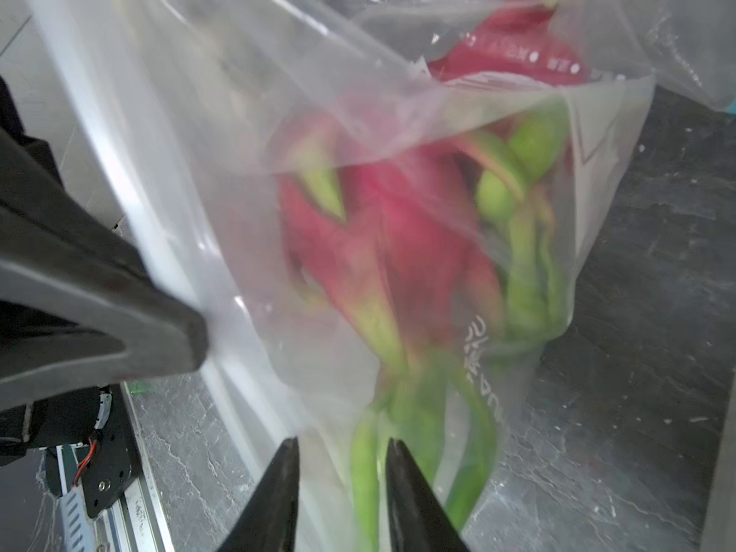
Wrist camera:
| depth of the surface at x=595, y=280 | 0.221 meters |
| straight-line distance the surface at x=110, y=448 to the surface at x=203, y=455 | 0.125 meters |
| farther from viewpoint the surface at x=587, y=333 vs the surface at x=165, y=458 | The surface at x=165, y=458 |
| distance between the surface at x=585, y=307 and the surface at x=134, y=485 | 0.431 meters |
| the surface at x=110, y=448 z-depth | 0.311 meters |
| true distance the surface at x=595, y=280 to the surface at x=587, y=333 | 0.035 meters |
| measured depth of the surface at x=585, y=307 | 0.218 meters |
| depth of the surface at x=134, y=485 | 0.298 meters |
